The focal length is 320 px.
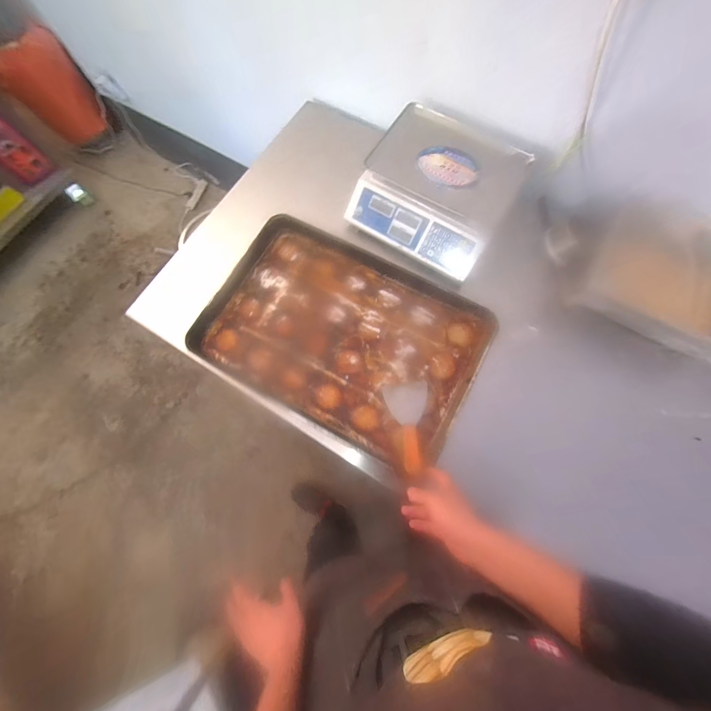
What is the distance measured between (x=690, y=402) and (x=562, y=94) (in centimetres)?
71.5

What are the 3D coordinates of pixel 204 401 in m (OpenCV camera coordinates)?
(-0.755, 0.231, 1.575)

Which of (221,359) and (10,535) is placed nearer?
(221,359)

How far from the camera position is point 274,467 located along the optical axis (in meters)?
1.455

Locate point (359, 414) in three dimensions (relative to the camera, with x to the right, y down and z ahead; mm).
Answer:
(9, 130, 693)

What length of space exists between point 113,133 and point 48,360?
4.344ft

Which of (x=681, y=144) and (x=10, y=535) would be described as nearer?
(x=681, y=144)

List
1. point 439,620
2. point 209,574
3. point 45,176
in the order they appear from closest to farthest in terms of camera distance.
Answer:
1. point 439,620
2. point 209,574
3. point 45,176

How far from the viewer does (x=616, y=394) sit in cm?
74.1

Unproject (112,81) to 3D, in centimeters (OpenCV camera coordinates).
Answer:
(-114.2, -128.7, 148.1)

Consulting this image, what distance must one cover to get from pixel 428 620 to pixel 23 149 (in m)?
2.456

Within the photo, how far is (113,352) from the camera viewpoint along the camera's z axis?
1696mm

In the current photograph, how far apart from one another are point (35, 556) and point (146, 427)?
26.02 inches

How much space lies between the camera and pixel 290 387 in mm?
714

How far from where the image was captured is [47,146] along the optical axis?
172.7 centimetres

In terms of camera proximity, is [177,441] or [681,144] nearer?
[681,144]

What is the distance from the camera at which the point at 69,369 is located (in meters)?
1.681

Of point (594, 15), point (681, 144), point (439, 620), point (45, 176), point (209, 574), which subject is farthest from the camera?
point (45, 176)

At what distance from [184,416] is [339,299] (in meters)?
1.234

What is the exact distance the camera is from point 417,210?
73.5 centimetres

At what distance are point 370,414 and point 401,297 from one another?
0.292m

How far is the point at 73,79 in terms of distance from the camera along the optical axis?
1.715 meters

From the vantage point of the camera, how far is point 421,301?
76.4 centimetres
